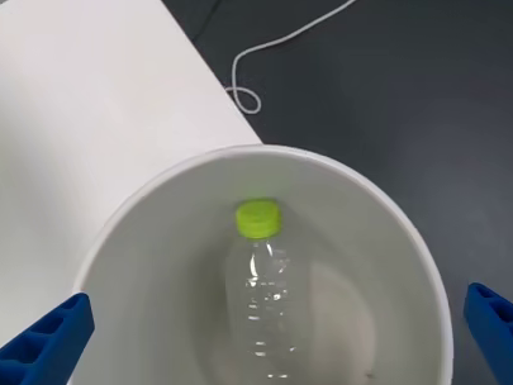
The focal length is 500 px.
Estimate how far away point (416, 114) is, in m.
1.346
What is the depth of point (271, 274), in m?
0.351
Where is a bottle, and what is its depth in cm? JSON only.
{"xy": [266, 277], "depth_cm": 35.1}
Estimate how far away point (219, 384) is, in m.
0.446
